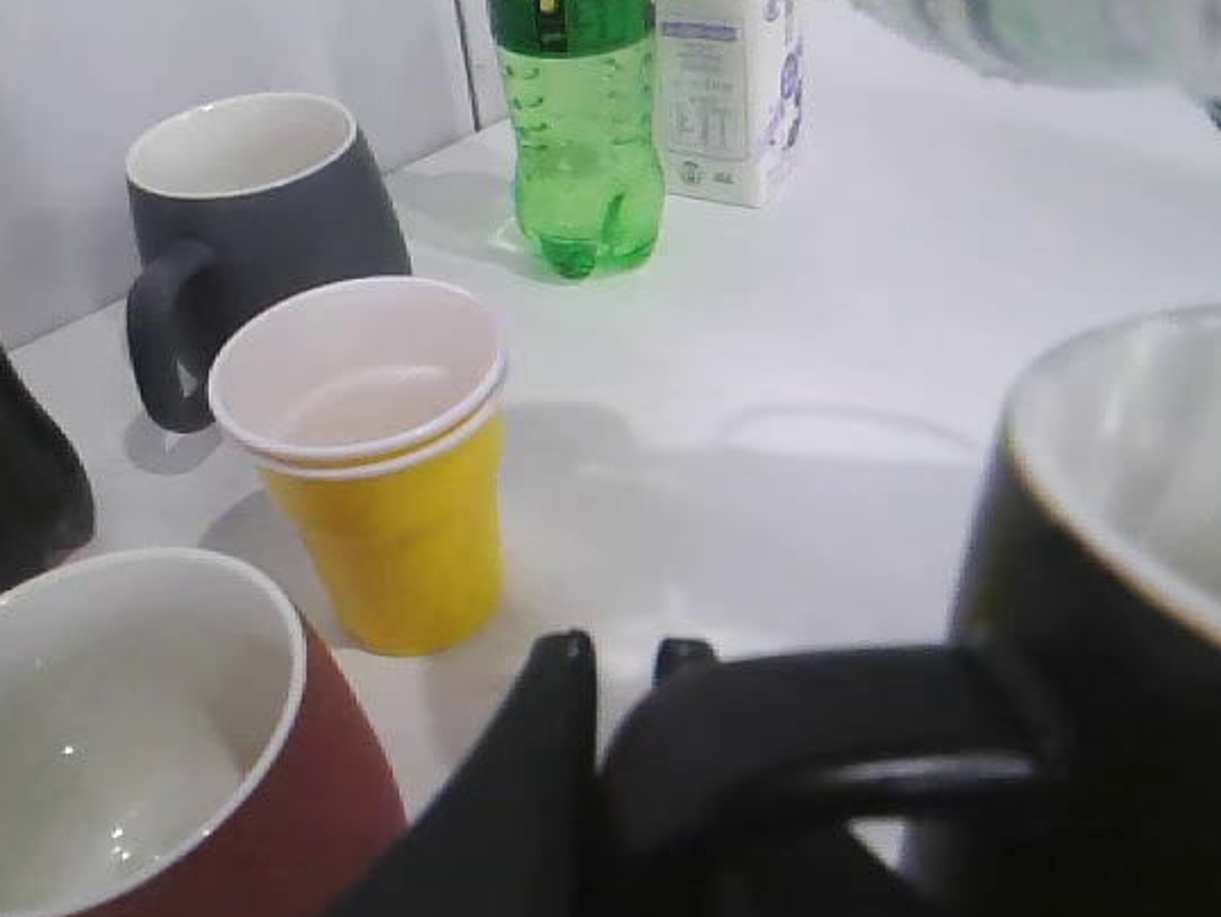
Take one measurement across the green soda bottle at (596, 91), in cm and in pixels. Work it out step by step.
Physical size ≈ 5.6 cm
Edge pixels: (507, 96), (656, 89)
Size in the image = √((656 − 507)² + (96 − 89)²) = 149 px
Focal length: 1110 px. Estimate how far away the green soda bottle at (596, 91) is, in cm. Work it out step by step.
Distance = focal length × physical size ÷ size in the image = 1110 × 5.6 ÷ 149 = 41.7 cm
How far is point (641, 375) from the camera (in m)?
0.399
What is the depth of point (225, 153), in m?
0.398
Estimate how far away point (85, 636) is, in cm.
22.9
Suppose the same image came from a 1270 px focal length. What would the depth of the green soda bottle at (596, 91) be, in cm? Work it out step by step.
Distance = focal length × physical size ÷ size in the image = 1270 × 5.6 ÷ 149 = 47.7 cm
